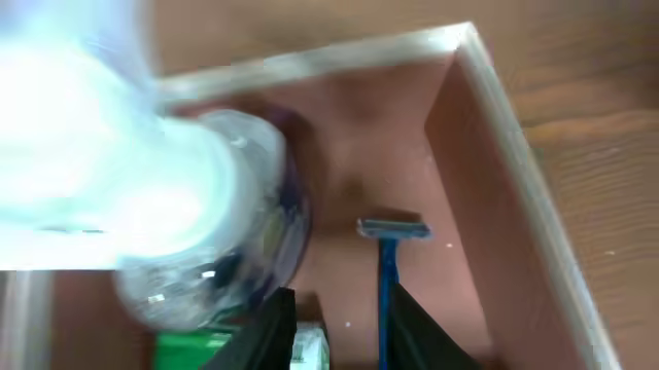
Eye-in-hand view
end effector tip to the blue-handled razor near (391, 228) distance: 11.9 centimetres
